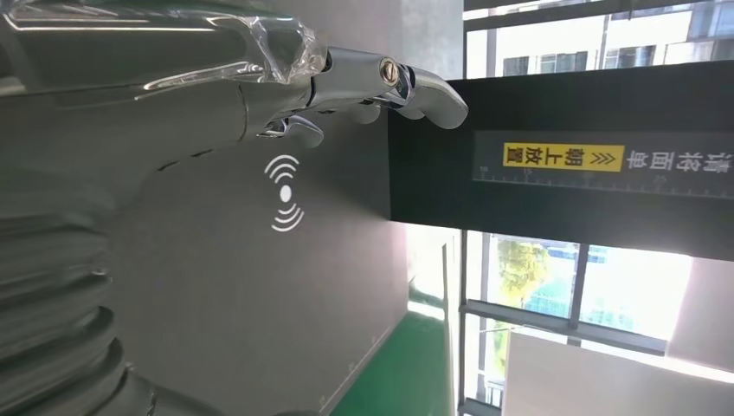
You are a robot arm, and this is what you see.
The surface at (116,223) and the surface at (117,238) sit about 8 mm from each other.
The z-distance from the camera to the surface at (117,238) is 175 mm.
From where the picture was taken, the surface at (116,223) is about 174 mm away.
